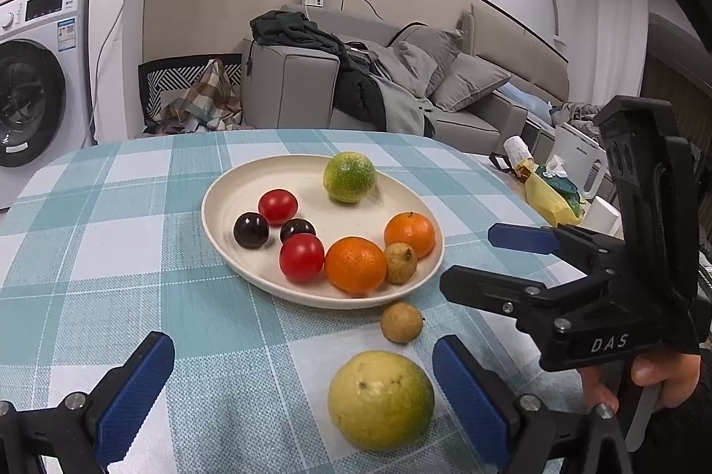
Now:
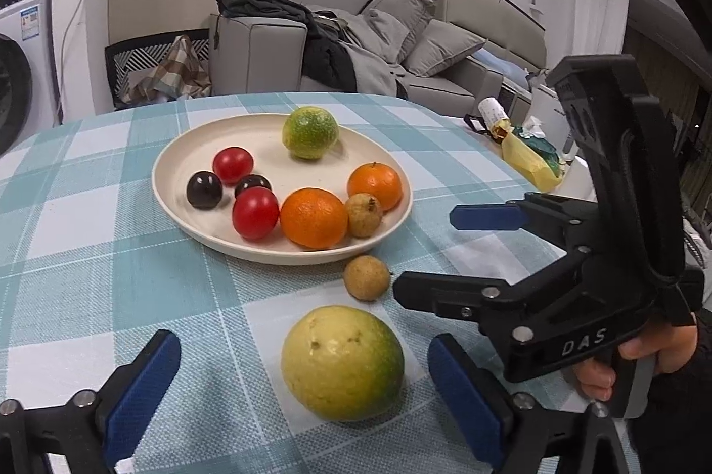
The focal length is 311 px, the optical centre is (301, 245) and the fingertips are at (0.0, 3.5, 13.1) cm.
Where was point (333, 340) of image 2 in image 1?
[378, 382]
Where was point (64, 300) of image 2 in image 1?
[111, 326]
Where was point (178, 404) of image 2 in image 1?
[227, 431]
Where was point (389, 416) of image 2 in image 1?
[416, 447]
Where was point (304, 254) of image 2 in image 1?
[347, 301]
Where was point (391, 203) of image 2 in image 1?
[425, 252]
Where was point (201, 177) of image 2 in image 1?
[249, 218]
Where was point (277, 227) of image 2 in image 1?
[321, 271]
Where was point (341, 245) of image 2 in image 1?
[379, 291]
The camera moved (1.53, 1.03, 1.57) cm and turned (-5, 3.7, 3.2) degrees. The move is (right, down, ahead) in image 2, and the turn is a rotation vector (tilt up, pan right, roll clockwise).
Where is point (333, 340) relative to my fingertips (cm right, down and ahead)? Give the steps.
Same point in image 1: (378, 382)
Lens distortion: too large to triangulate
Depth by eye ~ 10.5 cm
Right of the camera = (x - centre x) * depth / focal length = (333 - 301) * 10.5 / 311 = 1.1 cm
Down from the camera = (y - centre y) * depth / focal length = (340 - 245) * 10.5 / 311 = 3.2 cm
From the fingertips = (right, down, depth) - fingertips = (1.1, 3.2, 10.5) - (0.0, 3.5, 13.1) = (1.1, -0.3, -2.6) cm
Is that point where the fingertips would close? yes
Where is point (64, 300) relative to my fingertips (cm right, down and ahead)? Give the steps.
Same point in image 1: (111, 326)
Lens distortion: too large to triangulate
Depth by eye ~ 14.3 cm
Right of the camera ~ -14.1 cm
Down from the camera ~ 3.3 cm
From the fingertips = (right, down, depth) - fingertips = (-14.1, 3.3, 14.3) - (0.0, 3.5, 13.1) = (-14.1, -0.2, 1.2) cm
Is that point where the fingertips would close? no
